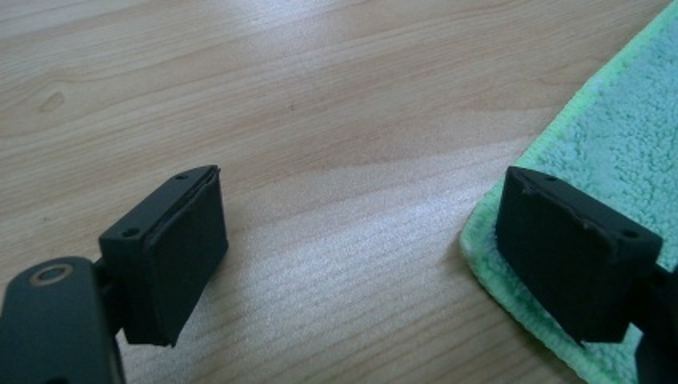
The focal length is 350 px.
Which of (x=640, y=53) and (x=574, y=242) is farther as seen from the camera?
(x=640, y=53)

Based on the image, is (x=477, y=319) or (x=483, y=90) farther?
(x=483, y=90)

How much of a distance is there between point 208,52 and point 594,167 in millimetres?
137

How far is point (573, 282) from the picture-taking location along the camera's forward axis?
0.069 m

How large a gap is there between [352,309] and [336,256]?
0.050ft

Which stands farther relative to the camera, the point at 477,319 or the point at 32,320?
the point at 477,319

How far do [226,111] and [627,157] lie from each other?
12.9cm

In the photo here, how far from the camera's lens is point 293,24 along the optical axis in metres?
0.140

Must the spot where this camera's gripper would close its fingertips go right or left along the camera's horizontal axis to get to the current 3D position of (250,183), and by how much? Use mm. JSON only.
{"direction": "left", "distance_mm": 37}

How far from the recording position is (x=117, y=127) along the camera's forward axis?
0.117 metres

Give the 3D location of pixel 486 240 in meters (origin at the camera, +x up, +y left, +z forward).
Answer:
(-0.013, -0.040, 0.094)

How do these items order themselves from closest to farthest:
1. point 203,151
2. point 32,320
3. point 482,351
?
point 32,320 < point 482,351 < point 203,151

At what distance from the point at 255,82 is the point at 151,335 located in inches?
3.59

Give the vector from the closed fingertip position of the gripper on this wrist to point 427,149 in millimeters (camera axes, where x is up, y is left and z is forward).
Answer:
(22, -20, 2)

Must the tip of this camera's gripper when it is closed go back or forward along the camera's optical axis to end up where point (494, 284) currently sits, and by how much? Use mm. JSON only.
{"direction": "back", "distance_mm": 22}

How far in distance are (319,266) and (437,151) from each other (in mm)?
54

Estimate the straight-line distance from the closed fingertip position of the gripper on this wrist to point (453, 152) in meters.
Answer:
0.035

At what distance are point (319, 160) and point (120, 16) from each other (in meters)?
0.106

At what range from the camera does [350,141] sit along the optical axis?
0.116 meters

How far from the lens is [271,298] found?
3.72 inches

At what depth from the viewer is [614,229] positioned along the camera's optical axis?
0.063m

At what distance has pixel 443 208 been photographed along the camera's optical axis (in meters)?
0.107

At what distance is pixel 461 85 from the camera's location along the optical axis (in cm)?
12.8

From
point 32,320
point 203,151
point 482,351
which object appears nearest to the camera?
point 32,320

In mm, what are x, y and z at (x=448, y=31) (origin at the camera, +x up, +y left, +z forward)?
(65, -44, 140)

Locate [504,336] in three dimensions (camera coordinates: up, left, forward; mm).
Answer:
(-38, -44, 91)

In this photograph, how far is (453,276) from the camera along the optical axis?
0.322 ft
